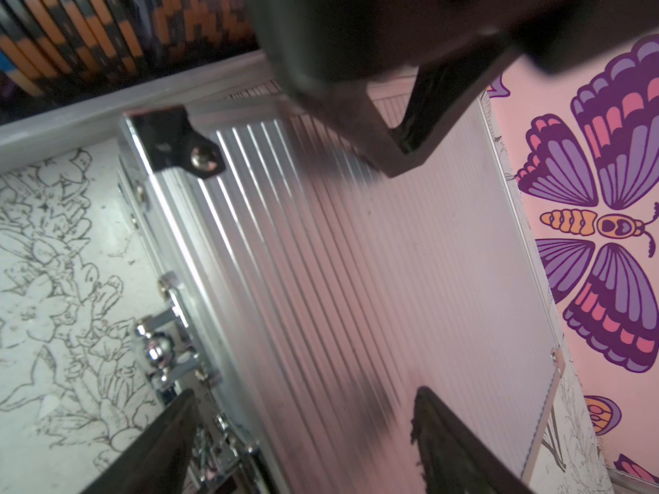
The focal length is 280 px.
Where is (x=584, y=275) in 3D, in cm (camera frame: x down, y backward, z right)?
(3.6, -41.1, 34.6)

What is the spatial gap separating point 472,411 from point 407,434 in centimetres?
4.9

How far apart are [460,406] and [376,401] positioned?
2.24 inches

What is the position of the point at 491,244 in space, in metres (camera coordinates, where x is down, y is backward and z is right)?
(-0.002, -0.174, 0.095)

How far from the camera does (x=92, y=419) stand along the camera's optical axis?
9.8 cm

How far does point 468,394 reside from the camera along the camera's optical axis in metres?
0.137

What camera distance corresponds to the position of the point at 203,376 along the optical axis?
0.084 meters

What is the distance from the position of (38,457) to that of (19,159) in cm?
9.5

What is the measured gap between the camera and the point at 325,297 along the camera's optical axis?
0.293ft

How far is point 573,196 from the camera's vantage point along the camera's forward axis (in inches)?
15.09

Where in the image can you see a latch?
(164, 346)

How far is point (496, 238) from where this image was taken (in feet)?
0.588

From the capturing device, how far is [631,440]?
45.5 cm

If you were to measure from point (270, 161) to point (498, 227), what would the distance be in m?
0.160

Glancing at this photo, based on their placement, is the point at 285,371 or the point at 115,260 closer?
the point at 285,371

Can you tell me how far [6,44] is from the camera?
2.65 inches

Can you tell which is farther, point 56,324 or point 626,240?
point 626,240
